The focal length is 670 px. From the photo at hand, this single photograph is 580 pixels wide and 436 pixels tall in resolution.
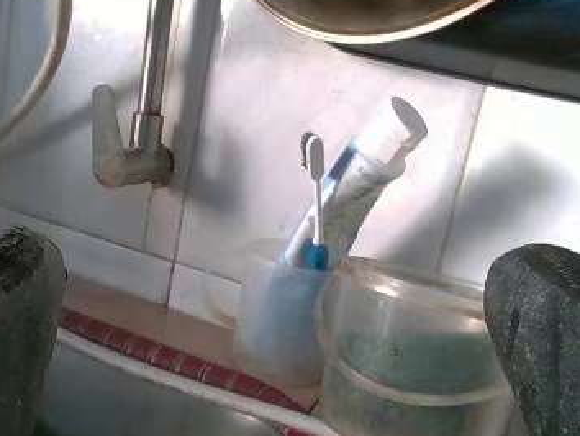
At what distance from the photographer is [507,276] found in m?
0.101

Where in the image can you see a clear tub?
(412, 366)

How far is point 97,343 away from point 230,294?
10.8 cm

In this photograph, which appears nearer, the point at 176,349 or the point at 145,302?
the point at 176,349

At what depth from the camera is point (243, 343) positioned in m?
0.435

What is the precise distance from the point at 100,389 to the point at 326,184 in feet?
0.683

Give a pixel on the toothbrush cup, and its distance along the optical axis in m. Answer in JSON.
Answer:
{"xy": [289, 313], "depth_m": 0.416}

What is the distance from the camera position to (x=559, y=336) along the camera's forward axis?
0.283ft

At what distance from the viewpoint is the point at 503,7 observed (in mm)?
369

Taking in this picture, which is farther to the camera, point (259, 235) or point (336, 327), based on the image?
point (259, 235)

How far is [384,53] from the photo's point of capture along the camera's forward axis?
0.430m

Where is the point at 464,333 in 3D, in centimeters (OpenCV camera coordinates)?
(8.7, 5.8, 33.9)

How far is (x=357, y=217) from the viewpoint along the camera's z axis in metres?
0.405

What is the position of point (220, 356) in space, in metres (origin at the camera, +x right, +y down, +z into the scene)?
(-0.048, 0.095, 0.450)

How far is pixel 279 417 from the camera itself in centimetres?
38.2

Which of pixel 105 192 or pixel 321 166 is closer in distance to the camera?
pixel 321 166

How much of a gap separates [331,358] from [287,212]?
0.141 meters

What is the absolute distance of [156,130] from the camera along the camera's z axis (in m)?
0.477

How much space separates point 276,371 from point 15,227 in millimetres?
288
